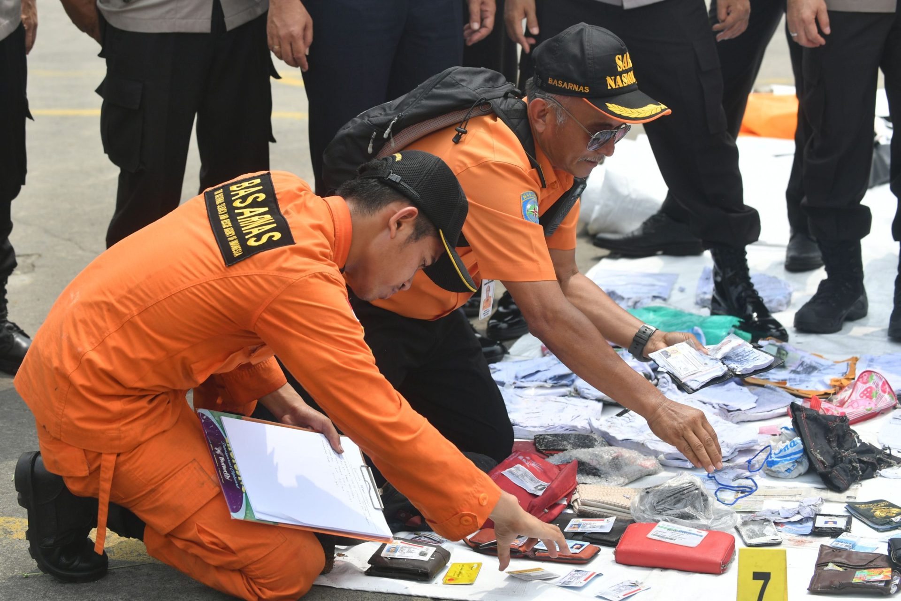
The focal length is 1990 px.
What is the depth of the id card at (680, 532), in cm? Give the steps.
Opposite edges: (652, 529), (702, 540)
Real size ≈ 11.9 cm
Size in the image = √((702 − 652)² + (540 − 529)²) = 51 px
Distance from the camera = focal length × real size / size in the image = 1990 × 11.9 / 51 = 464.3 cm
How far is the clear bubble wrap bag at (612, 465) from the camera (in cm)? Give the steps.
Opposite edges: (548, 460), (657, 460)
Real size ≈ 30.4 cm
Size in the image = 657 − 548 = 109 px
Distance from the camera = focal length × real size / size in the image = 1990 × 30.4 / 109 = 555.0 cm
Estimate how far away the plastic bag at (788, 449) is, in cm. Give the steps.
Opposite edges: (786, 426), (786, 478)
Real size ≈ 14.2 cm
Size in the image = 478 − 426 = 52 px
Distance from the camera = focal length × real size / size in the image = 1990 × 14.2 / 52 = 543.4 cm
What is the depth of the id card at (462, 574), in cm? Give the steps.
Opposite edges: (442, 583), (481, 563)
Real size ≈ 10.0 cm
Size in the image = √((481 − 442)² + (583 − 563)²) = 44 px
Distance from the camera = focal length × real size / size in the image = 1990 × 10.0 / 44 = 452.3 cm
